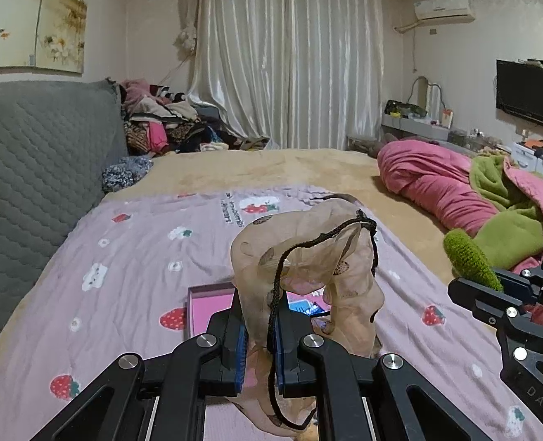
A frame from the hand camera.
Prompt: Which one's nearer, the spot at (383,417) or the spot at (100,129)? Answer in a sentence.
Response: Pretty sure it's the spot at (383,417).

Prompt: What's the range from the camera to the spot at (236,126)? Answer in a sentence.
Response: Its depth is about 247.8 centimetres.

Prompt: What is the distance between the camera and the spot at (85,75)? Tell me briefly.
Response: Roughly 116.5 centimetres from the viewpoint.

